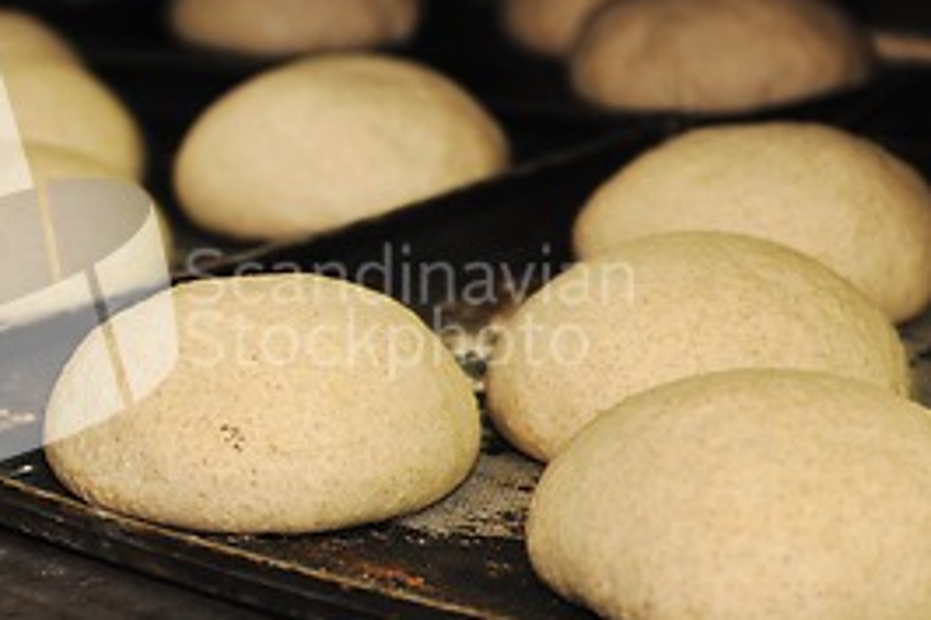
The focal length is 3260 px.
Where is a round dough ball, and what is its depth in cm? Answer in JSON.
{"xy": [782, 523], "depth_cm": 110.8}
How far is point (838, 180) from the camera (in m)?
1.47
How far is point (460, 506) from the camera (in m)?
1.25
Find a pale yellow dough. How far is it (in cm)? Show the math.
Location: (271, 411)
Edge pixels: (47, 422), (474, 401)
Span in pixels = √((474 - 47)² + (422 - 401)²) = 428 px
Physical span ≈ 16.0 cm
Distance = focal length × physical span / span in pixels = 3260 × 16.0 / 428 = 121.9 cm
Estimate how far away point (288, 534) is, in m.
1.21
